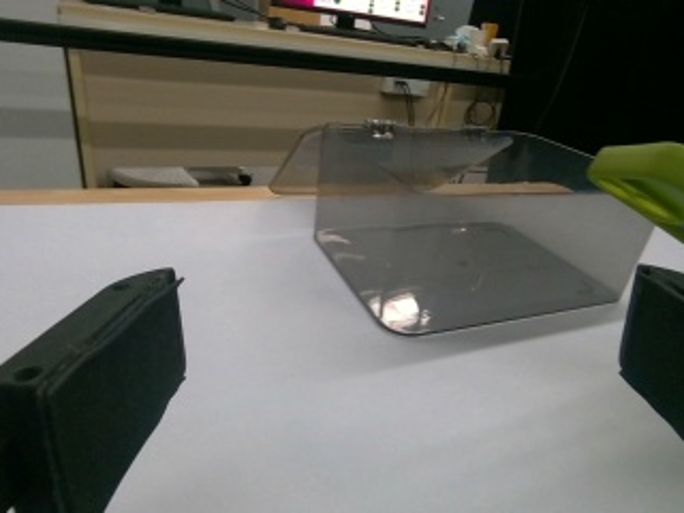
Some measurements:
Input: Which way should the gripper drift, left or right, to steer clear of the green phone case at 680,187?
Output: left
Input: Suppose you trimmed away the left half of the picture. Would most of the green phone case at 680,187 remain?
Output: yes
